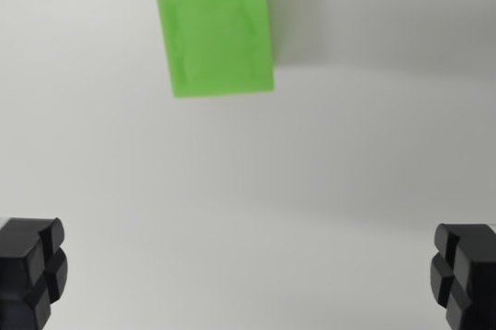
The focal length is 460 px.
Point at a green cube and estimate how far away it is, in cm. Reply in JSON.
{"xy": [216, 25], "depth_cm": 22.6}
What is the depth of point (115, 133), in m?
0.302
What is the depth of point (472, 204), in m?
0.314
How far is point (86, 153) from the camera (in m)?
0.307
